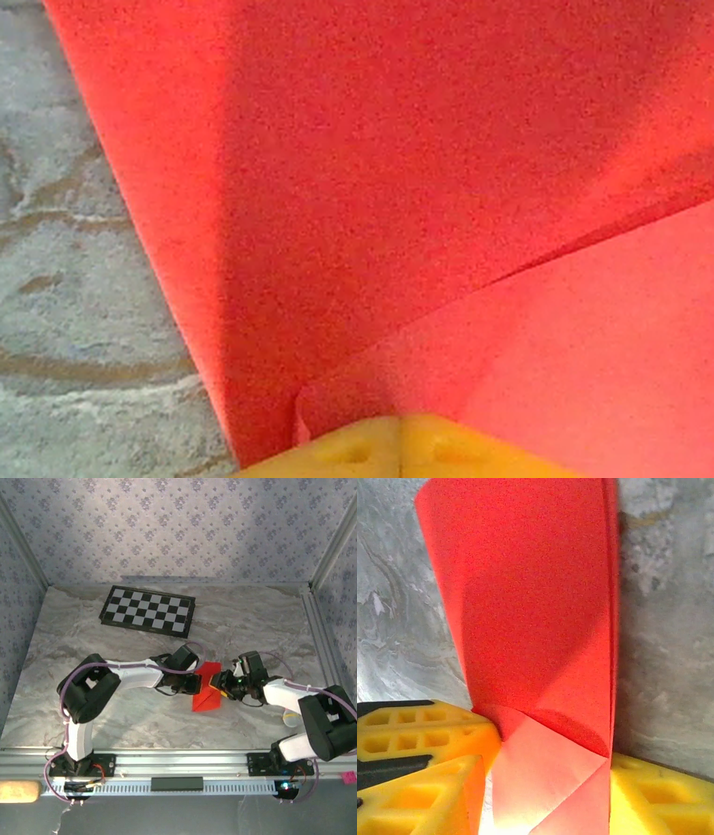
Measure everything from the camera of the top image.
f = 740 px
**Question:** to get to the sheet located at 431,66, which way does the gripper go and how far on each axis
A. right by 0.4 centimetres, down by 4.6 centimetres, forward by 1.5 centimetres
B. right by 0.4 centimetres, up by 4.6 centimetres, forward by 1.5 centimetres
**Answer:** B

